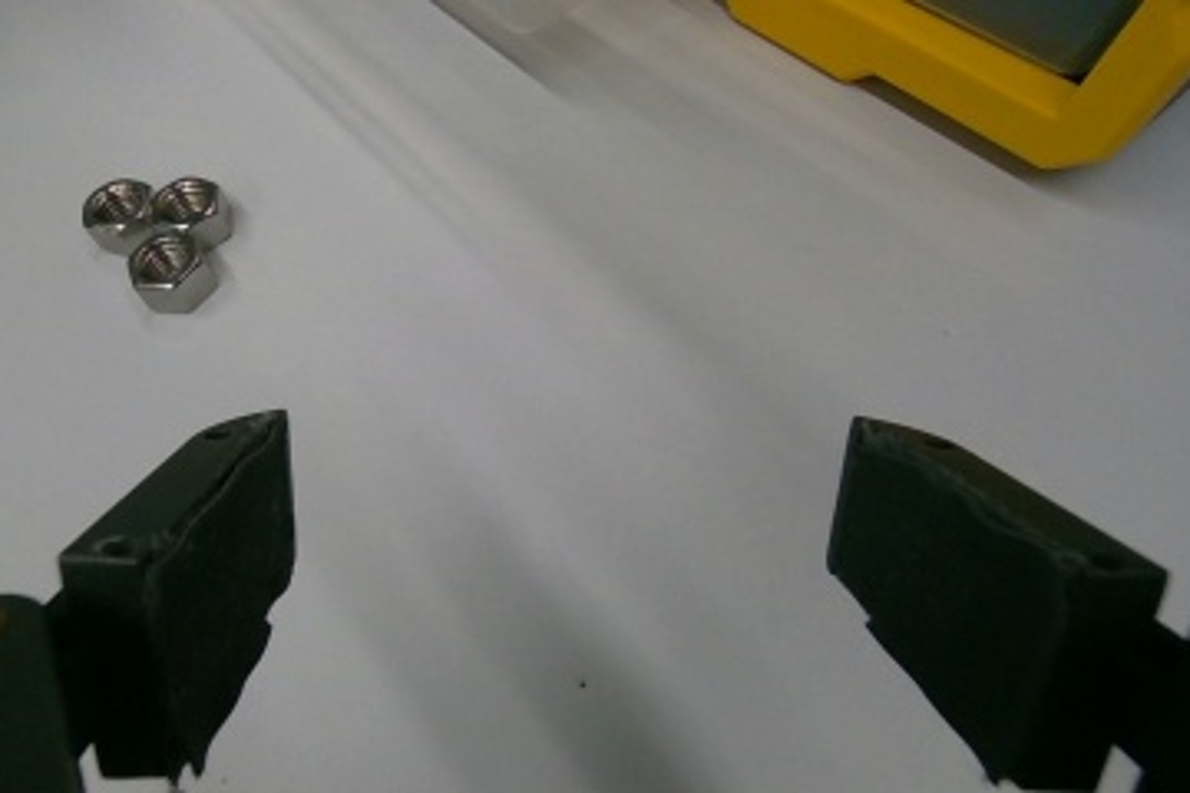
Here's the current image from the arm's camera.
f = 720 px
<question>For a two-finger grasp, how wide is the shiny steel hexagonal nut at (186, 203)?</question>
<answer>1.0 inches</answer>
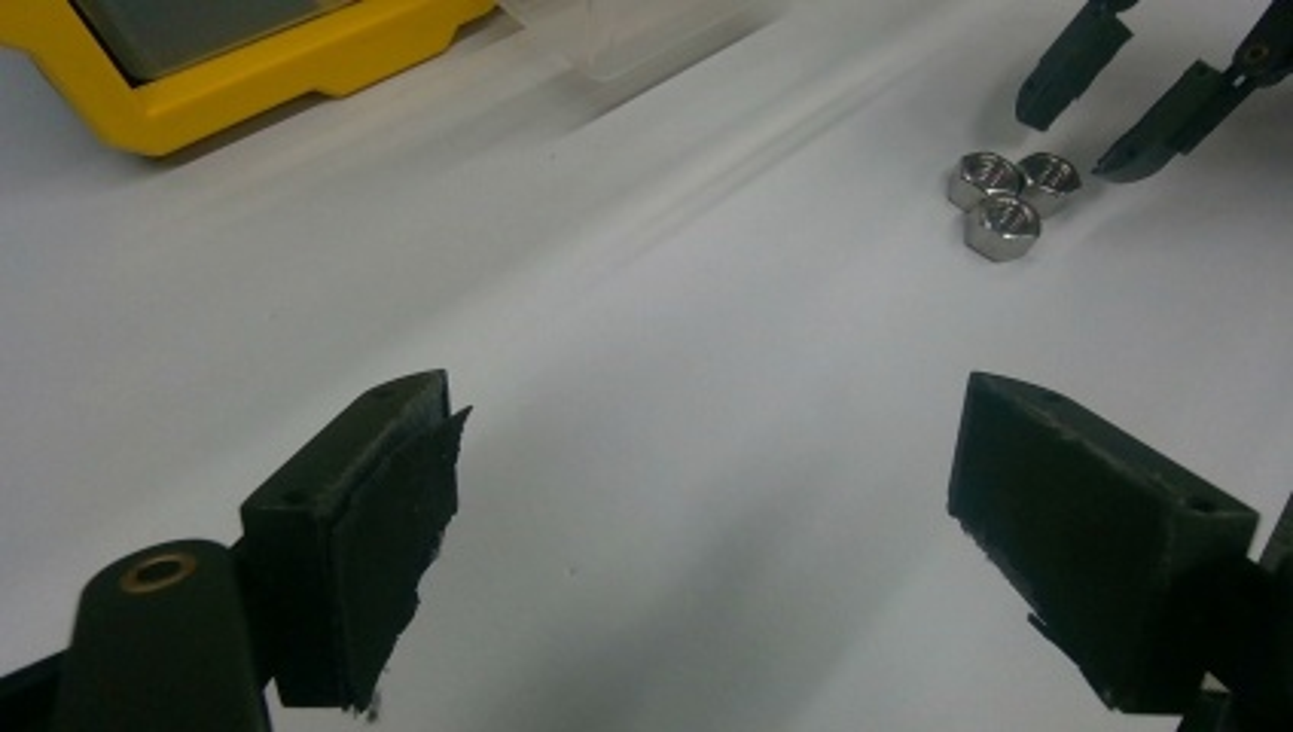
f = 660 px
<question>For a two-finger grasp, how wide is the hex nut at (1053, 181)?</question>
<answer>0.8 inches</answer>
